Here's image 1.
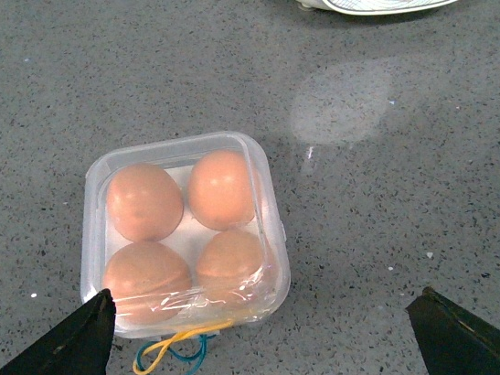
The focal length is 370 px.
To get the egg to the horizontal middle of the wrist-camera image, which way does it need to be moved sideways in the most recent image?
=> right
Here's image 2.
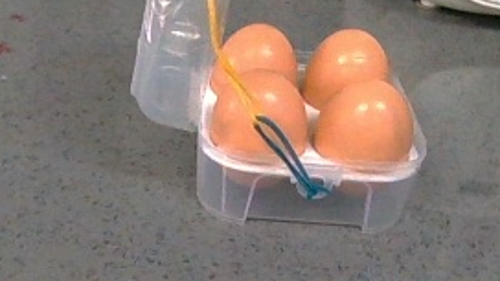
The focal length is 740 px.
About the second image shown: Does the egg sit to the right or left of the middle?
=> right
